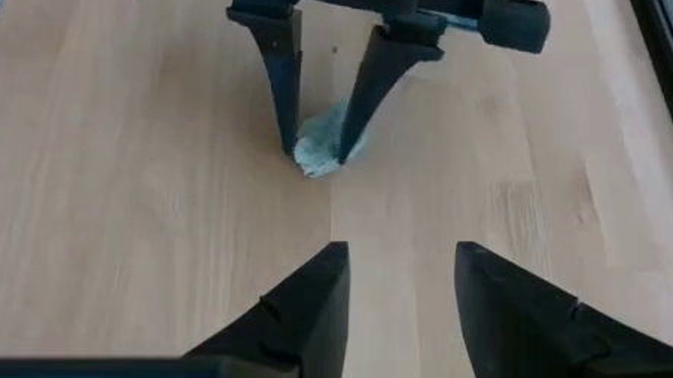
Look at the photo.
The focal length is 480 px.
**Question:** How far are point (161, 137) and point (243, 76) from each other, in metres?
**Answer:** 0.058 metres.

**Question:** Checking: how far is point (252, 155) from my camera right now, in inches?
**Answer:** 9.8 inches.

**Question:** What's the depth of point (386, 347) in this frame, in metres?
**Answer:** 0.231 metres.

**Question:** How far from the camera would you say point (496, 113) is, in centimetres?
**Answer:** 32.0 centimetres.

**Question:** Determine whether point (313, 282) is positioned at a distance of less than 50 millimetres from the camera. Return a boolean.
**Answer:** False

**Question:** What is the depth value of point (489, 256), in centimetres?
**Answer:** 9.6 centimetres.

